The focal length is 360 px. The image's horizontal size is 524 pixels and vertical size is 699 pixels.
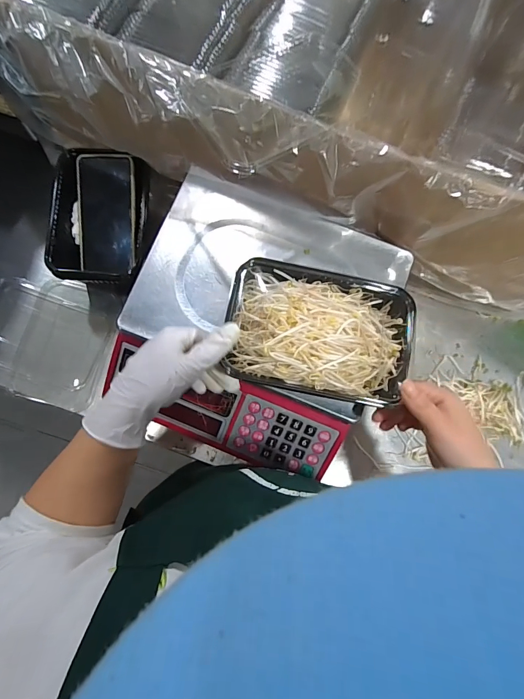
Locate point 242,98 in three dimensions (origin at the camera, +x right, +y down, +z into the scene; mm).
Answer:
(-22, -244, 370)

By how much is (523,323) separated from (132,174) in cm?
60.1

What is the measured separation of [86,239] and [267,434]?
361 millimetres

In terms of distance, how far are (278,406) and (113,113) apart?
0.358 metres

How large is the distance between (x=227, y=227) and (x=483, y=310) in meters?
0.394

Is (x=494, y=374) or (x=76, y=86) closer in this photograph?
(x=76, y=86)

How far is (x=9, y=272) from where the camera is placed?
19.72 inches

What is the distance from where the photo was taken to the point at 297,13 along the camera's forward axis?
43.8cm

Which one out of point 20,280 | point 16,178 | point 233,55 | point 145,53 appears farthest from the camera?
point 16,178

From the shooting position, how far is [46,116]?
41.5cm

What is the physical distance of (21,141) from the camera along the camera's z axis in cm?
60.8

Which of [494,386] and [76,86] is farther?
[494,386]

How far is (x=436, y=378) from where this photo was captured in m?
0.523

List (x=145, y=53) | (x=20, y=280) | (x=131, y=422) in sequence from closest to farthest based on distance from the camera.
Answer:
(x=131, y=422)
(x=145, y=53)
(x=20, y=280)

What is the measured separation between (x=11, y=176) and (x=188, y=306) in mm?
484

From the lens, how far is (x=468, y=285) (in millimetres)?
477

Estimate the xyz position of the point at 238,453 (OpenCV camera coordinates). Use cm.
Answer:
(-3.1, 13.6, 44.4)

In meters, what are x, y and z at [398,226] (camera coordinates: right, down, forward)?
(0.159, -0.141, 0.449)

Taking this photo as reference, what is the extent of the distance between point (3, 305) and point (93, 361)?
0.503ft

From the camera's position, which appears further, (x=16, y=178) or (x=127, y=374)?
(x=16, y=178)

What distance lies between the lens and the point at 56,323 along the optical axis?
1.585ft

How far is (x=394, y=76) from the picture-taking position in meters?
0.589

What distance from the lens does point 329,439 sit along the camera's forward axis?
1.391 feet
